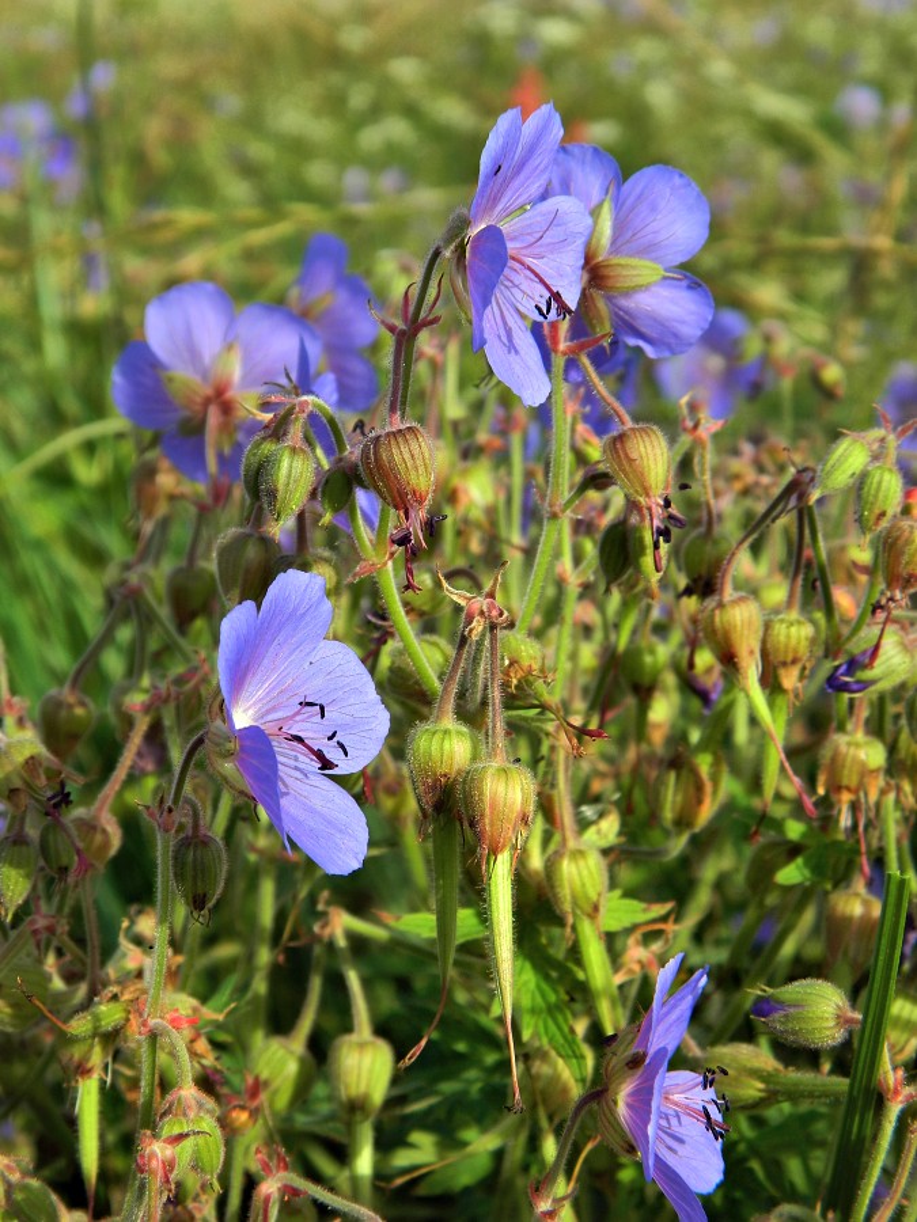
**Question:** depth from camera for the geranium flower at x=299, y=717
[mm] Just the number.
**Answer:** 246

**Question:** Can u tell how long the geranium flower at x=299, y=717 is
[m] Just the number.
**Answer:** 0.035

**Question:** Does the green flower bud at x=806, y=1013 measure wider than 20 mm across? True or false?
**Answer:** False.

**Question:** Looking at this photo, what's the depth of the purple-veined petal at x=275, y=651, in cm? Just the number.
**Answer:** 23.7

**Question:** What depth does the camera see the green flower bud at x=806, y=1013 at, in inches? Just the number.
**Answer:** 10.3

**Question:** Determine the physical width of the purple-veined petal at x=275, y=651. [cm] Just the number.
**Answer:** 1.4

